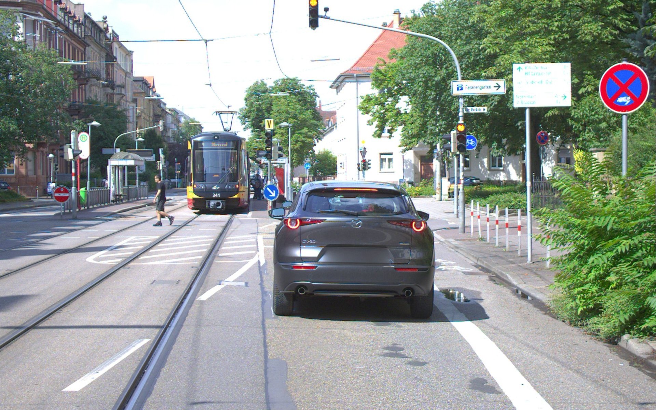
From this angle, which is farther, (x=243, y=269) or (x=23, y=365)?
(x=243, y=269)

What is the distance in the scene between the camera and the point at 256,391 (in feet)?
27.9

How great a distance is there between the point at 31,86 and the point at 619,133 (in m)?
54.7

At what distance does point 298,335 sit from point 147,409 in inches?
155

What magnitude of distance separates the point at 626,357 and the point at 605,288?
167cm

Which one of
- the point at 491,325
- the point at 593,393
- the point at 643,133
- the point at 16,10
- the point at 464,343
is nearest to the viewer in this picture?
the point at 593,393

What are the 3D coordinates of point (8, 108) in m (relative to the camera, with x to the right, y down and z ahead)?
(-19.76, -5.72, 72.83)

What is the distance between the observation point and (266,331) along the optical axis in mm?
11808

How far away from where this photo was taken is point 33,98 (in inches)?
2940

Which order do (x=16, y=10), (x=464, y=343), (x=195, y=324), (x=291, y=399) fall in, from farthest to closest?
(x=16, y=10)
(x=195, y=324)
(x=464, y=343)
(x=291, y=399)

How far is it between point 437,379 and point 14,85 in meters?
65.1

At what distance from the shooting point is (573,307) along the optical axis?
44.9ft

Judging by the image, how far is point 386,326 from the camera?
40.5ft

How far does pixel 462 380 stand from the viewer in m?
9.16

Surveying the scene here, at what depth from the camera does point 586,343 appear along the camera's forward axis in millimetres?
11581

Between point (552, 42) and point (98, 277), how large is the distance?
80.0 ft

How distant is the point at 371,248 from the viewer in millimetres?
12418

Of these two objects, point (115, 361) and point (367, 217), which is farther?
point (367, 217)

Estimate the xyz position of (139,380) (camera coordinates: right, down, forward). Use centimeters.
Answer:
(-139, 133, 874)

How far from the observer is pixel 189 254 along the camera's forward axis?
23157 mm

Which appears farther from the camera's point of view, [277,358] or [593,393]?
[277,358]

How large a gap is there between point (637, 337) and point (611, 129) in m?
17.1

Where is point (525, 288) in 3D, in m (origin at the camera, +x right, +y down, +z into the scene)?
(3.09, 1.34, 18.13)
